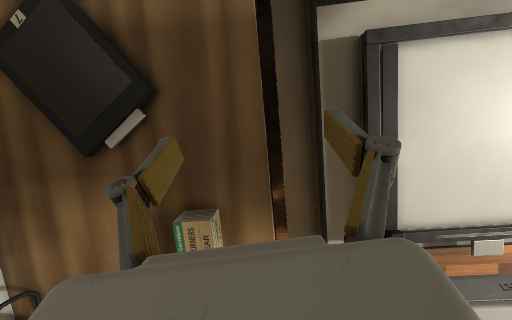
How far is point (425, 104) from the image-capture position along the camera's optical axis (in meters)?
0.348

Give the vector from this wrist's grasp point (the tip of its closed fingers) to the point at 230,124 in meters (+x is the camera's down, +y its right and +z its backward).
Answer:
(-0.026, -0.025, -0.079)

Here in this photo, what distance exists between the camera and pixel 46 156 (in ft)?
0.881

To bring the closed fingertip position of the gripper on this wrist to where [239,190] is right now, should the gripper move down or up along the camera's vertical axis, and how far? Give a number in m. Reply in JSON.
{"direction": "down", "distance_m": 0.054}

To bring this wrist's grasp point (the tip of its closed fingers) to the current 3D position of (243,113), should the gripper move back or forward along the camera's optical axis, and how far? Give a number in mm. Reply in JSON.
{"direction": "forward", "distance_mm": 76}

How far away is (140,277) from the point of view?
0.171 feet

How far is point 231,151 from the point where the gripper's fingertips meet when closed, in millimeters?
87

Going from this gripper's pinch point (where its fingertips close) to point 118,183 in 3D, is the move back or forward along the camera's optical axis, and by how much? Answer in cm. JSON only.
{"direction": "back", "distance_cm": 4.7}

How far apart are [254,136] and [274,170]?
3.228 ft

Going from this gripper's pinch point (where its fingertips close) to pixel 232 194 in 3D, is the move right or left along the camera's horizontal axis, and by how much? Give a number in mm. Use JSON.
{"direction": "left", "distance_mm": 24}

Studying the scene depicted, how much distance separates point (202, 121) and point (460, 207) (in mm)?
457

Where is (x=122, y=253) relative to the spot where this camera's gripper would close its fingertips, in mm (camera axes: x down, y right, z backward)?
(56, -52, 82)

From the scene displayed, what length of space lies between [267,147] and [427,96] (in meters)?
0.296

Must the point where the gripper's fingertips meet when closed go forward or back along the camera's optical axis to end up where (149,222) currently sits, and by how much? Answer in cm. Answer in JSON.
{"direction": "back", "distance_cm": 5.6}

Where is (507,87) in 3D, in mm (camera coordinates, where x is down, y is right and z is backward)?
(-116, 403, -338)

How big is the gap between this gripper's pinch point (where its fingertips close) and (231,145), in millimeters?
86

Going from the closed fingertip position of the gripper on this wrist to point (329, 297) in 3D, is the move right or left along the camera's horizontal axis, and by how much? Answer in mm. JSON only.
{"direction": "right", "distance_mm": 19}

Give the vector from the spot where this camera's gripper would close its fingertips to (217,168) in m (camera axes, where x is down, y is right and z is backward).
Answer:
(0.026, -0.042, -0.087)

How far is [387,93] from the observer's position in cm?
34.2

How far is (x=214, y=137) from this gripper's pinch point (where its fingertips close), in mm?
94
